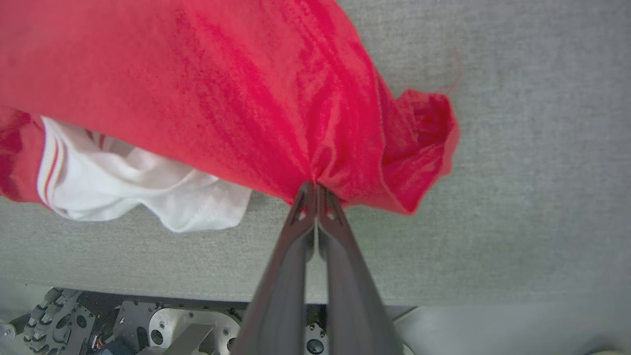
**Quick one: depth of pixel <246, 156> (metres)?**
0.11 metres from the camera.

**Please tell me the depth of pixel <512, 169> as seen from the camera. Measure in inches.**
The depth is 4 inches.

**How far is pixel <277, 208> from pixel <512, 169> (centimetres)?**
Around 11 centimetres.

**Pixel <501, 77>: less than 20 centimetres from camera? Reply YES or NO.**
YES

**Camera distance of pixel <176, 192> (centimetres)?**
Pixel <176, 192> sits about 11 centimetres away.

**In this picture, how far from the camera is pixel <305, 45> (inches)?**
Pixel <305, 45> sits about 4 inches away.

